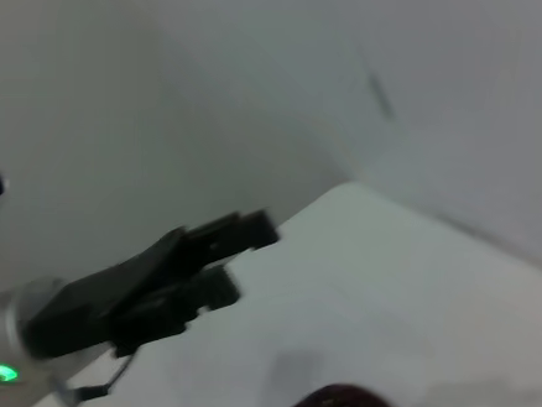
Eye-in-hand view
Say which is nearer to the lens: the spot at pixel 538,340 or the spot at pixel 55,26. -> The spot at pixel 538,340
Straight-line distance, the spot at pixel 538,340 to the spot at pixel 55,26? -> About 72.0 cm
Work out how far the spot at pixel 287,41 is from the camera's viewpoint. -> About 76.8 cm
Which one is farther, camera-wise: the spot at pixel 93,27 or the spot at pixel 332,314? -> The spot at pixel 93,27
How far away does the spot at pixel 116,251 sit from the point where this was shot? -> About 114.4 cm
Find the distance between the spot at pixel 277,269 and the camera. -> About 85.6 cm
